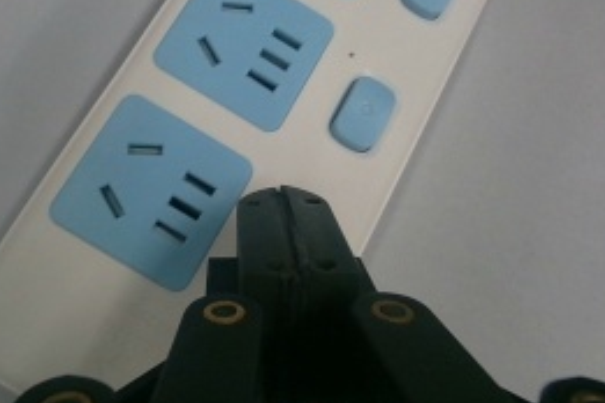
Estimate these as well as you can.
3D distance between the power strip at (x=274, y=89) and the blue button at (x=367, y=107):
2.3 centimetres
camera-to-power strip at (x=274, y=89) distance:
12.1 centimetres
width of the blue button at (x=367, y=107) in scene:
1.2 centimetres
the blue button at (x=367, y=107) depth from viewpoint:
12.2 centimetres
